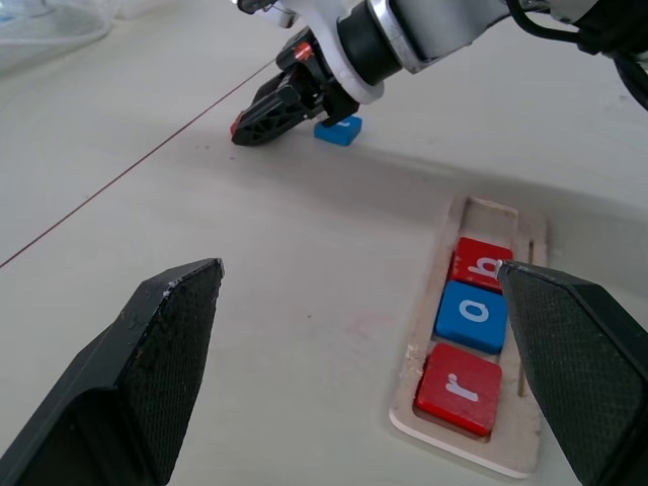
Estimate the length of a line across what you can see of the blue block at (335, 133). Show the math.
Real span ≈ 3.6 cm
Edge pixels: (317, 138), (360, 128)
Span in pixels = √((360 − 317)² + (138 − 128)²) = 44 px
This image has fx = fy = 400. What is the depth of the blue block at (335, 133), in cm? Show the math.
Distance = focal length × real span ÷ span in pixels = 400 × 3.6 ÷ 44 = 32.7 cm
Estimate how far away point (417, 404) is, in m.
0.167
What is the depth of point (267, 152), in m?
0.303
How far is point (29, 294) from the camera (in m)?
0.207
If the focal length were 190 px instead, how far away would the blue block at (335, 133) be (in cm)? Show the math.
Distance = focal length × real span ÷ span in pixels = 190 × 3.6 ÷ 44 = 15.5 cm
